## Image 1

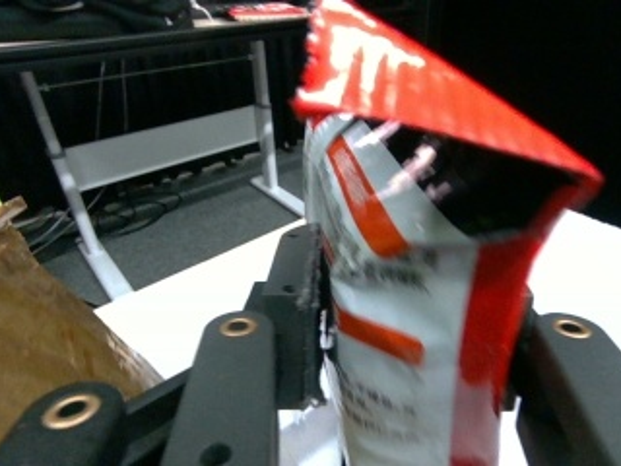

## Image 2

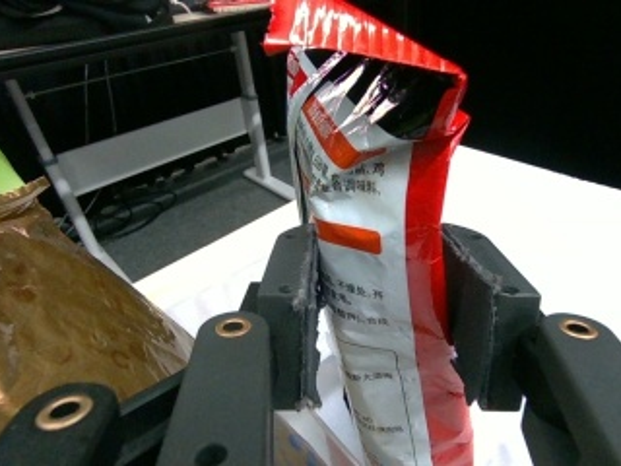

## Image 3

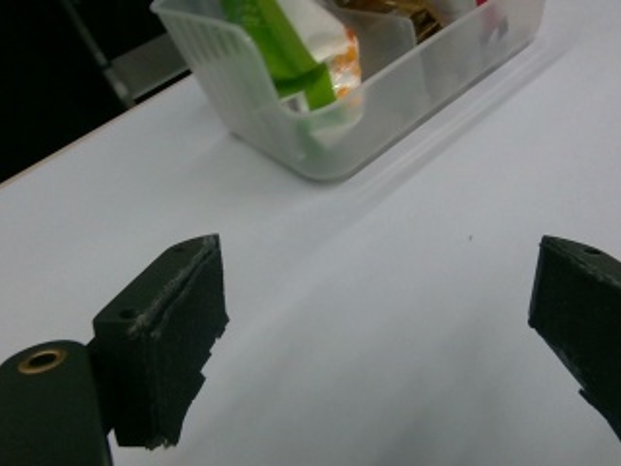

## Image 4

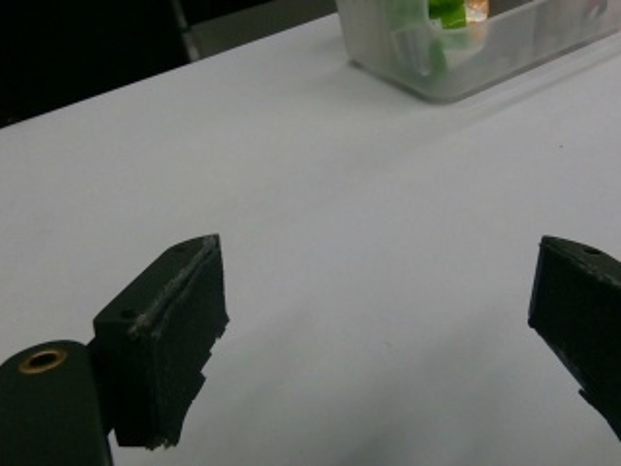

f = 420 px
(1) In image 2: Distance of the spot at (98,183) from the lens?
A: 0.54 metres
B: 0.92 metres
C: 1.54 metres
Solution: C
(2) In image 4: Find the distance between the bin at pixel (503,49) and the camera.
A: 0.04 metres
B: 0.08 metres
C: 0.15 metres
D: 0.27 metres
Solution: D
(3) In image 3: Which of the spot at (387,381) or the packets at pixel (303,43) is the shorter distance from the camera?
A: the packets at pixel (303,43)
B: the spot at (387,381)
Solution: B
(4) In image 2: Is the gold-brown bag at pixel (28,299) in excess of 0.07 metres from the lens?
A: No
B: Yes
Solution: B
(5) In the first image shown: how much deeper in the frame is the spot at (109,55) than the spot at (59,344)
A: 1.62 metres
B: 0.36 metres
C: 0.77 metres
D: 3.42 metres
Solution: C
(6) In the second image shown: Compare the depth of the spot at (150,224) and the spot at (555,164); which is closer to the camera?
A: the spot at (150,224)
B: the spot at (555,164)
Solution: B
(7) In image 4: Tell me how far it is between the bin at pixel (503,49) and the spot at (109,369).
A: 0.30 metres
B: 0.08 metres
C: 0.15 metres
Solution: A
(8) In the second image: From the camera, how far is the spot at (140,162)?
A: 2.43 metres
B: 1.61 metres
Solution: B
